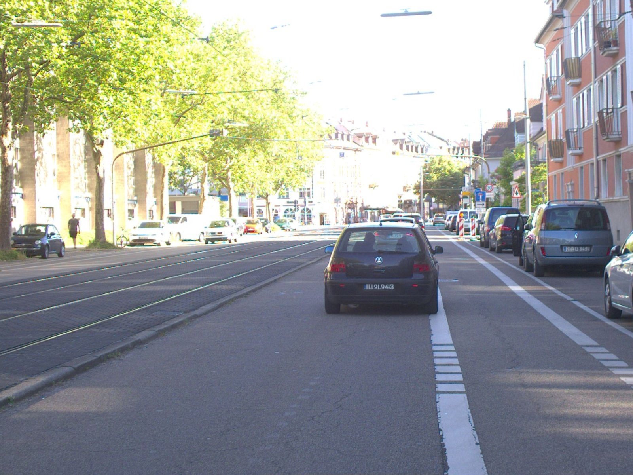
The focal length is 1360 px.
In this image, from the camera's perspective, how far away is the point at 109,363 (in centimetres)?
1360

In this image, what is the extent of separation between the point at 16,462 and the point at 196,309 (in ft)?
38.9

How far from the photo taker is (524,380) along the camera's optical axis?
1240cm

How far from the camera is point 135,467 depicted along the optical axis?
8278 millimetres

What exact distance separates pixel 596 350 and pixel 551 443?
630cm

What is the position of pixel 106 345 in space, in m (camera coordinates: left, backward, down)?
(2.28, -14.79, 1.17)

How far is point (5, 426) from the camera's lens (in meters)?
9.92

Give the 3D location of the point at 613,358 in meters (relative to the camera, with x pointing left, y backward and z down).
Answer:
(-3.15, -14.36, 1.28)

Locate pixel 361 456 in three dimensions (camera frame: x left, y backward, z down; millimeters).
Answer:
(-286, -8651, 1388)

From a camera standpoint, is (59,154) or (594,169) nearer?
(594,169)

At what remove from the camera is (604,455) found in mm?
8644

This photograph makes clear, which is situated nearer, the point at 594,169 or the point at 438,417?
the point at 438,417

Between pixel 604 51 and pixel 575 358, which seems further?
pixel 604 51

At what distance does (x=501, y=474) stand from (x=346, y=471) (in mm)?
923

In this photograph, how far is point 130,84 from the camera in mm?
57970

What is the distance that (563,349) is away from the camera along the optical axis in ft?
50.3

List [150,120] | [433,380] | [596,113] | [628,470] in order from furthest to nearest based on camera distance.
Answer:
1. [150,120]
2. [596,113]
3. [433,380]
4. [628,470]

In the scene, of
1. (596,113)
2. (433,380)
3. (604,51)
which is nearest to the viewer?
(433,380)

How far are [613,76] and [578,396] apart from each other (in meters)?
43.2

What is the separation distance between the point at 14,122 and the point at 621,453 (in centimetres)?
5310

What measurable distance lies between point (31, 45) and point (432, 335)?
33.8 meters

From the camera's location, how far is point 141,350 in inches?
591

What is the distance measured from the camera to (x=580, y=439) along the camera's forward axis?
928 centimetres
